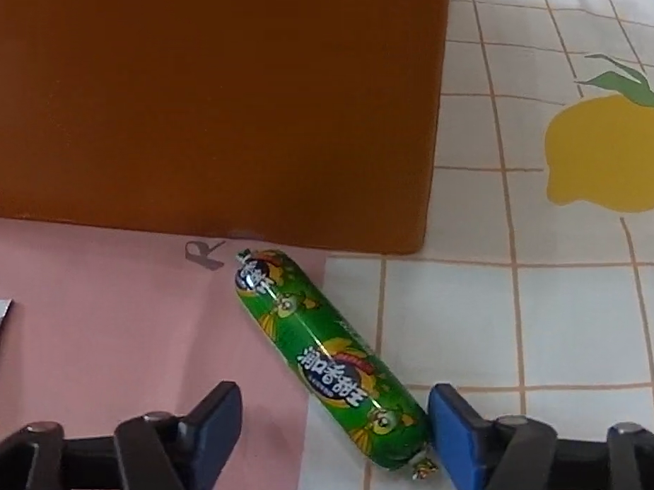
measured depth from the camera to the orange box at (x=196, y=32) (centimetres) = 12.4
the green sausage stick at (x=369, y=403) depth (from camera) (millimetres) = 146
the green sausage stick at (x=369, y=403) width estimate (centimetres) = 2.1
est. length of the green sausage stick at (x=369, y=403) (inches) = 3.7
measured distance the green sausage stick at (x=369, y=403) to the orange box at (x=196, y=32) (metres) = 0.111
